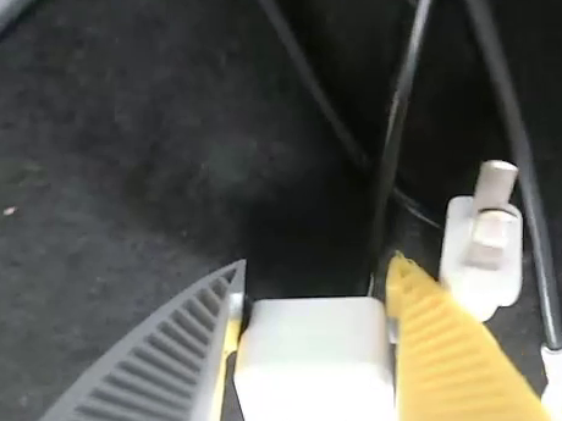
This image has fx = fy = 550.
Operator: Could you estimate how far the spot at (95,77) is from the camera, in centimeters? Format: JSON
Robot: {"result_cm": 10.1}
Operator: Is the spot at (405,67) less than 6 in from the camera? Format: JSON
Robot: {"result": true}
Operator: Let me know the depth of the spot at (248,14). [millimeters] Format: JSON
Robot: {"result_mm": 97}
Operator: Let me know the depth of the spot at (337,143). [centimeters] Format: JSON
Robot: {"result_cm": 11.3}
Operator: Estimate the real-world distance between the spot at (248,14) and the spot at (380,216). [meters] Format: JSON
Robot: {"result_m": 0.051}
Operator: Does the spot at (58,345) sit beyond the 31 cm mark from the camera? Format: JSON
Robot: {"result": false}
